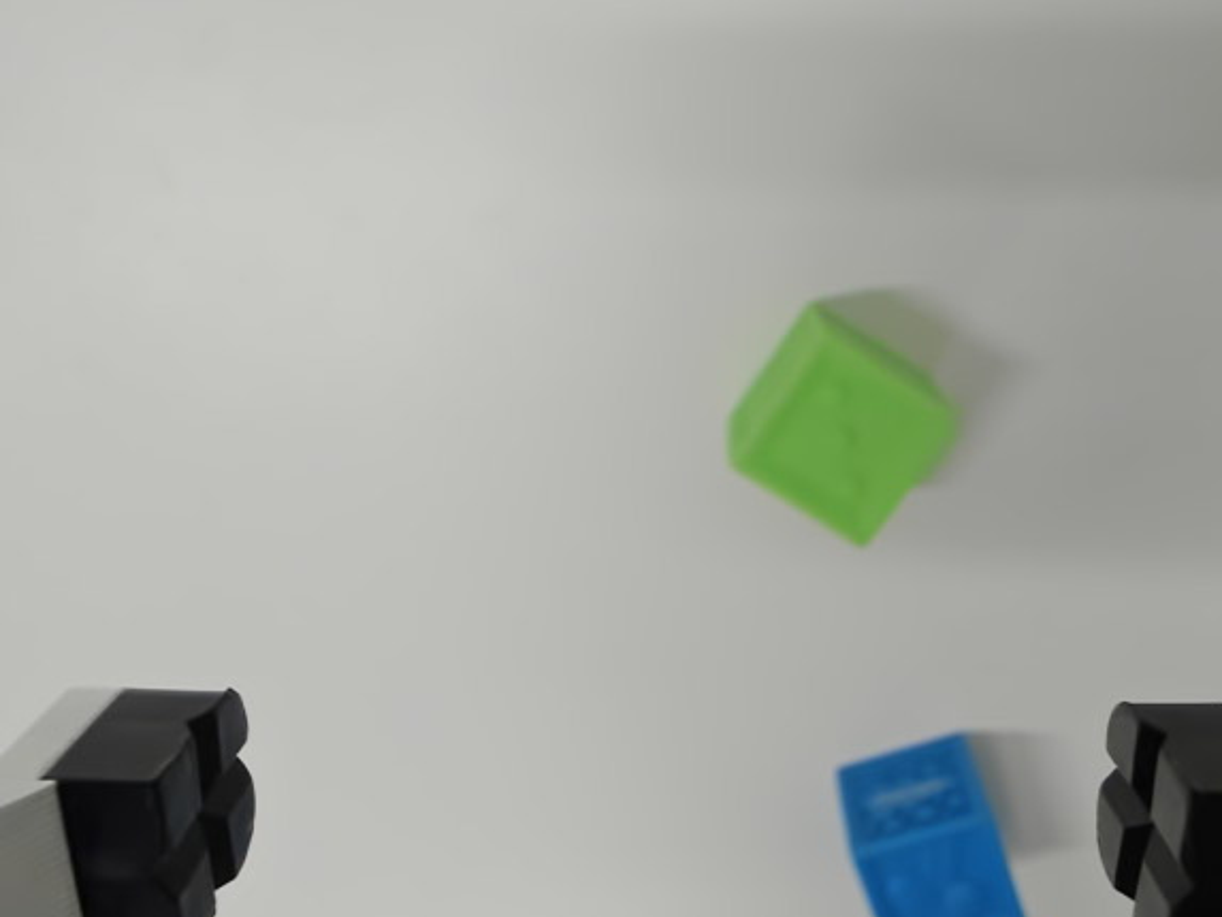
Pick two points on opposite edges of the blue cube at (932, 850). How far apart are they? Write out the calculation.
Physical span ≈ 5.4 cm
Edge pixels: (858, 872), (1001, 830)
Span in pixels = sqrt((1001 - 858)^2 + (872 - 830)^2) = 149 px
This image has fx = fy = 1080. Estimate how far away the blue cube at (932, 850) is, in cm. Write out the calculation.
Distance from the camera = focal length * physical span / span in pixels = 1080 * 5.4 / 149 = 39.1 cm
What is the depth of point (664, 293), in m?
0.386
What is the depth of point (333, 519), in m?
0.415
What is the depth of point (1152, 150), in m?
0.367
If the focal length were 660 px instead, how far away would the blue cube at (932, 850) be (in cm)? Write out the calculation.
Distance from the camera = focal length * physical span / span in pixels = 660 * 5.4 / 149 = 23.9 cm
